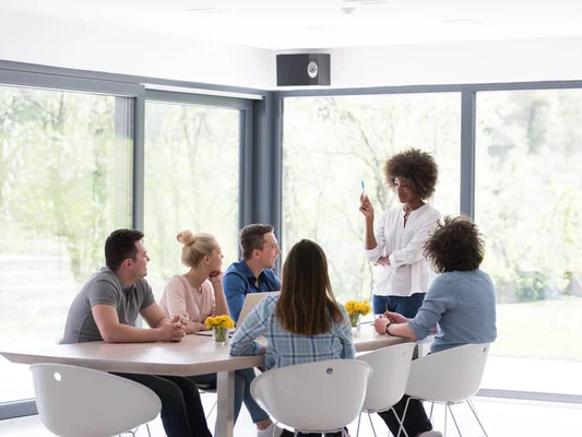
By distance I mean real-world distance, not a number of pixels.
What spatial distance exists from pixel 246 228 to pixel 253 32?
7.11ft

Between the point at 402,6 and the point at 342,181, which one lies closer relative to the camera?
the point at 402,6

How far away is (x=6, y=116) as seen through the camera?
659 cm

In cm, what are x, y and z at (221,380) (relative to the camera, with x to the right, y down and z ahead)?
(-29, 66, 424)

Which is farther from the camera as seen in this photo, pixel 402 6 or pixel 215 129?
pixel 215 129

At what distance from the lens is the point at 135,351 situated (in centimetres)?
432

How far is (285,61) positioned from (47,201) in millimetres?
2291

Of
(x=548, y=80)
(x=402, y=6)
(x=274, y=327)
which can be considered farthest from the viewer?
(x=548, y=80)

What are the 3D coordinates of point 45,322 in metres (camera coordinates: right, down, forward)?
(-1.64, 0.69, 6.89)

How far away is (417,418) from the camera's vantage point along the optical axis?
16.4ft

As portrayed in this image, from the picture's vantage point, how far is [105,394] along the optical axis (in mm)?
4011

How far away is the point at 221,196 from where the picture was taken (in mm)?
8354

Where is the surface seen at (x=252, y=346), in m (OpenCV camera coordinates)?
(-0.15, 0.52, 4.18)

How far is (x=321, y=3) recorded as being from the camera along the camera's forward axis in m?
6.00

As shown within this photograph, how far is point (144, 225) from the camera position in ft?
25.1

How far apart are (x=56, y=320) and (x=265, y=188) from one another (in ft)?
7.41

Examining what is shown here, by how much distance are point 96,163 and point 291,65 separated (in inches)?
71.3

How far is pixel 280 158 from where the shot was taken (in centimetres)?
852

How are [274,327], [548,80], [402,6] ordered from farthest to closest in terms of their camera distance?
[548,80]
[402,6]
[274,327]

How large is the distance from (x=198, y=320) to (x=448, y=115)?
11.0ft

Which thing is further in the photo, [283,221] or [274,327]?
[283,221]

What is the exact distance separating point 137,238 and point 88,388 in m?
0.96

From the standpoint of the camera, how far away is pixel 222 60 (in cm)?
785
